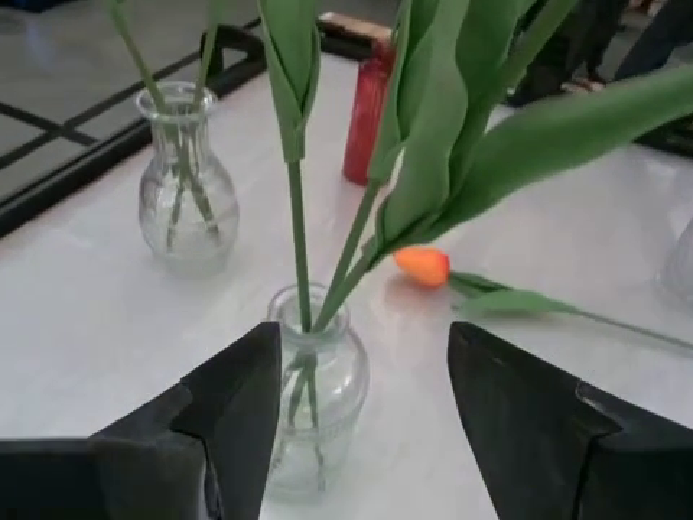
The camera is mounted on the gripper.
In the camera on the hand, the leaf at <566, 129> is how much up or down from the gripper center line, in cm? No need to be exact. Up: 5 cm
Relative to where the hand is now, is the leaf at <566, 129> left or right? Right
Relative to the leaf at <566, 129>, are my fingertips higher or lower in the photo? Lower
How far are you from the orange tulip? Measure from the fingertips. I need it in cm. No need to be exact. 26 cm
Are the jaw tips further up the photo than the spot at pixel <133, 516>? Yes
